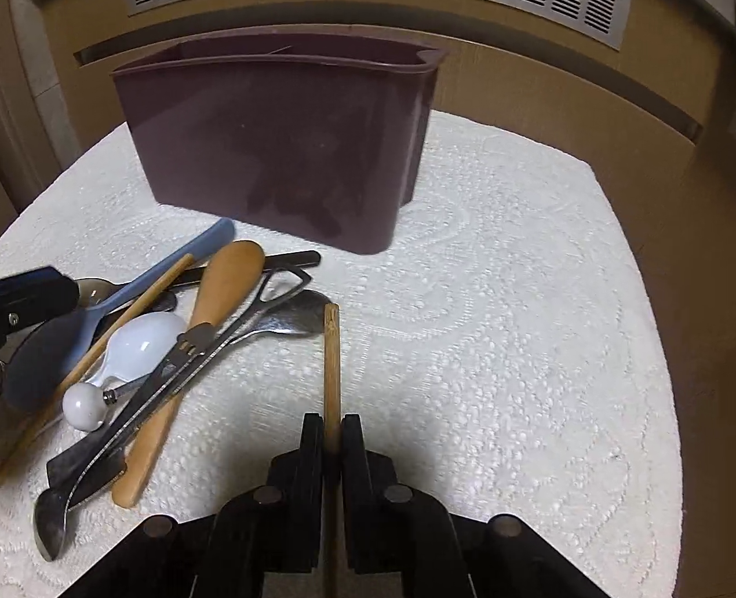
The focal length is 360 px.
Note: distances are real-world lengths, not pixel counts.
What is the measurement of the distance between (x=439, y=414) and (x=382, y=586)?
0.072 meters

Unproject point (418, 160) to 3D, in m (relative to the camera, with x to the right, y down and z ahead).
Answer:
(0.031, -0.084, 0.203)

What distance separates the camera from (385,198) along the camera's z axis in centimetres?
16.8

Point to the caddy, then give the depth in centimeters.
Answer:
[274,158], 16.2 centimeters

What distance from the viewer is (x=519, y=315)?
0.177 m

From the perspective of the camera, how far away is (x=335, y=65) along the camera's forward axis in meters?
0.117

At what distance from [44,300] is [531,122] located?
1.464ft

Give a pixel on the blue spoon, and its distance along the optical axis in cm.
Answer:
(146, 279), 15.6 cm

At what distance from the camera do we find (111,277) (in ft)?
0.564

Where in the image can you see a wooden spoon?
[228,279]

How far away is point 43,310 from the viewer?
10.3 centimetres

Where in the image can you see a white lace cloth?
(507, 343)

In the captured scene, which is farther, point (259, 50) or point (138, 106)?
point (259, 50)

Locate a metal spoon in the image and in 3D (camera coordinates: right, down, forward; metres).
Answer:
(54, 523), at (-0.123, 0.087, 0.078)

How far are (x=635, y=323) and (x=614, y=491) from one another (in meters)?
0.114

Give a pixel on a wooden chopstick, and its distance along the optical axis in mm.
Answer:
(331, 356), 149 mm

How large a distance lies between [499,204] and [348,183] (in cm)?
13.3

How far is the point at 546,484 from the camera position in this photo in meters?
0.121

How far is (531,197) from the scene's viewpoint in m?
0.257

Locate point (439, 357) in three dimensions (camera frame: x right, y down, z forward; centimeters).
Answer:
(3.3, 2.6, 15.7)

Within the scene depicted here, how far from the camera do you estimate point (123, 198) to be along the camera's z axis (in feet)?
0.731

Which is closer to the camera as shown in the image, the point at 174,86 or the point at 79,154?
the point at 174,86

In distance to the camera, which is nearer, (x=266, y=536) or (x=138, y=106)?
(x=266, y=536)
